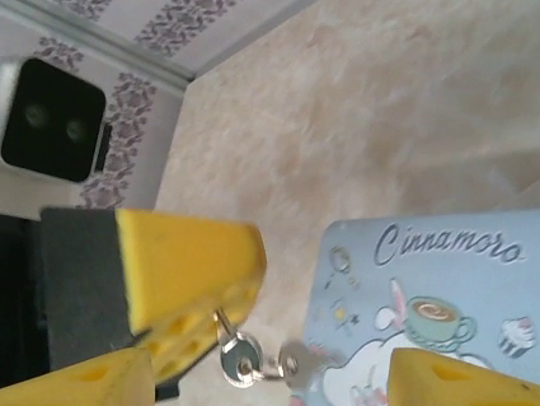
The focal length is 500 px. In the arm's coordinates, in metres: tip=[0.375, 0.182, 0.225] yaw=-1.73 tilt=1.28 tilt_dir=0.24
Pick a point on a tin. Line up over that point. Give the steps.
Tin: at (497, 294)
Going straight down, the gripper lands: right of the image
Error right in the image ≈ -0.021 m
Error up in the image ≈ 0.057 m
Image right, in the arm's axes = (cos(yaw), sin(yaw)) = (cos(-1.73), sin(-1.73)) = (-0.159, -0.987)
Image up, in the arm's axes = (-sin(yaw), cos(yaw)) = (0.987, -0.159)
Move = error right × image right + error up × image up = -0.021 × (-0.159, -0.987) + 0.057 × (0.987, -0.159) = (0.060, 0.012) m
Goal = tip + move = (0.375, 0.182) + (0.060, 0.012) = (0.435, 0.194) m
Distance to move = √(0.060² + 0.012²) = 0.061 m
Already lined up (within 0.02 m)? 0.061 ≥ 0.02, so no
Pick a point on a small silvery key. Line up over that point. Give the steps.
Small silvery key: at (239, 357)
Going straight down, the gripper lands: right of the image
Error right in the image ≈ -0.043 m
Error up in the image ≈ 0.017 m
Image right, in the arm's axes = (cos(yaw), sin(yaw)) = (cos(-1.73), sin(-1.73)) = (-0.159, -0.987)
Image up, in the arm's axes = (-sin(yaw), cos(yaw)) = (0.987, -0.159)
Move = error right × image right + error up × image up = -0.043 × (-0.159, -0.987) + 0.017 × (0.987, -0.159) = (0.024, 0.040) m
Goal = tip + move = (0.375, 0.182) + (0.024, 0.040) = (0.399, 0.222) m
Distance to move = √(0.024² + 0.040²) = 0.047 m
Already lined up (within 0.02 m)? 0.047 ≥ 0.02, so no
